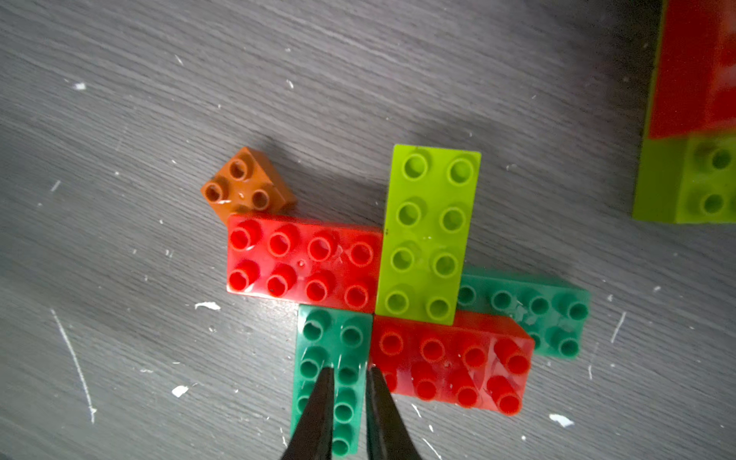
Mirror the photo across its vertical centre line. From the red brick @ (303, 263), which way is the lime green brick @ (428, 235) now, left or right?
left

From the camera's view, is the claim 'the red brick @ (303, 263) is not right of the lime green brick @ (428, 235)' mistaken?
no

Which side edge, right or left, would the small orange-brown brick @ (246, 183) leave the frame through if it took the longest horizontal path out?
right

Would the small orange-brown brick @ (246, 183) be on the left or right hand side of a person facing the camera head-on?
right

